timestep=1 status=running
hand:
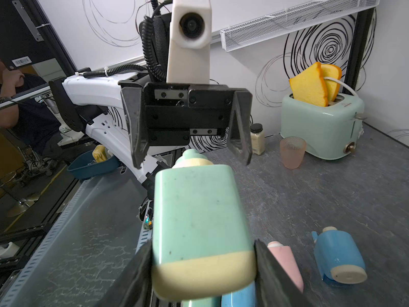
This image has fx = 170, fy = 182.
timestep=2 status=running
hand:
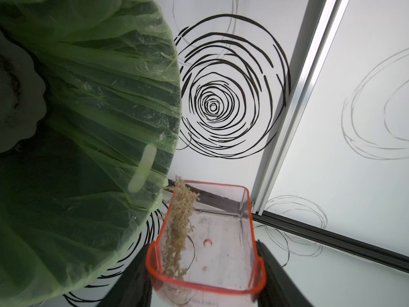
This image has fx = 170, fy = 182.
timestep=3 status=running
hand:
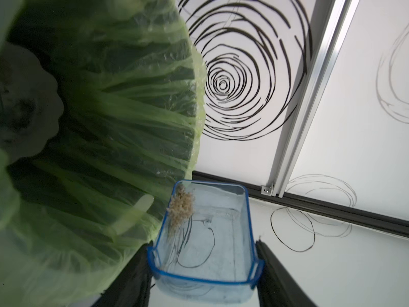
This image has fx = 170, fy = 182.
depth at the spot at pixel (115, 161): 9 in
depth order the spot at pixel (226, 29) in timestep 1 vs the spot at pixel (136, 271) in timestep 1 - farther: The spot at pixel (226, 29) in timestep 1
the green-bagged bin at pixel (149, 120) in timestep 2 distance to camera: 8 in
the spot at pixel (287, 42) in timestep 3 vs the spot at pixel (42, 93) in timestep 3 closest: The spot at pixel (42, 93) in timestep 3
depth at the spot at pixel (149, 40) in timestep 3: 6 in
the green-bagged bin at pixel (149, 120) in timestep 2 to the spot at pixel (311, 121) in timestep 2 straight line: 13 in
